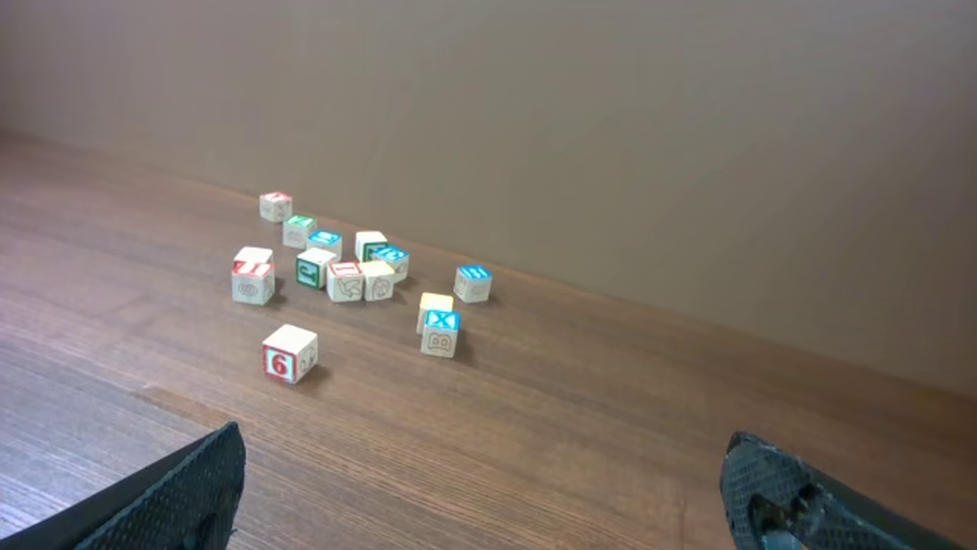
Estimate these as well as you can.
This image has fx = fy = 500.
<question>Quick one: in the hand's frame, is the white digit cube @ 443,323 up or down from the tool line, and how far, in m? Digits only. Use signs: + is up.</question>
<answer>-0.15</answer>
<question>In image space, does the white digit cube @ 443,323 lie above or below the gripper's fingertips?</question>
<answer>above</answer>
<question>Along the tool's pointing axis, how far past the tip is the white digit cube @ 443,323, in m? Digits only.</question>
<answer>0.31</answer>
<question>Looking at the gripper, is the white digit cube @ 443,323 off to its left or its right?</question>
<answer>left</answer>
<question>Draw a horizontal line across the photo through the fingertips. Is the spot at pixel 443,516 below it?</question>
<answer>yes</answer>
